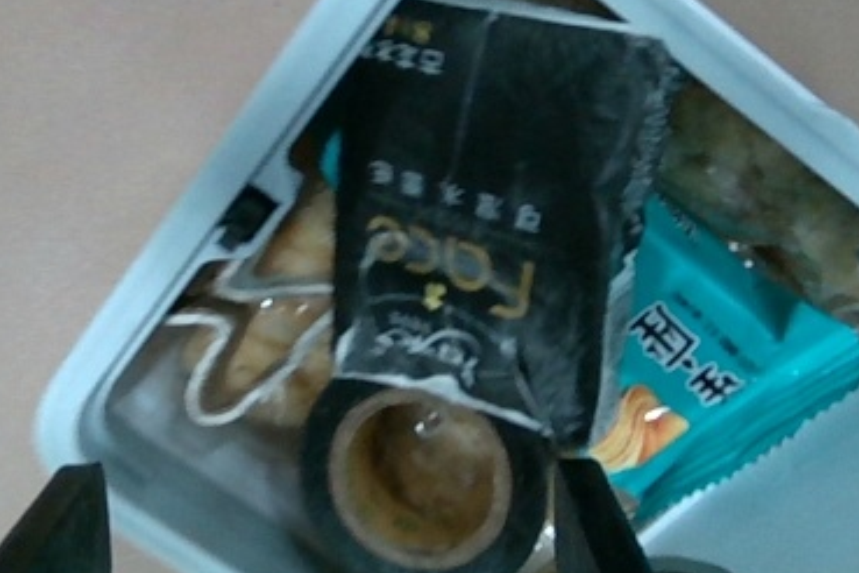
fingers to the teal packet at pixel column 734, row 364 forward along the tool axis - 6 mm
end effector line-up move for the teal packet at pixel column 734, row 364 - Right 75 mm, then up 21 mm
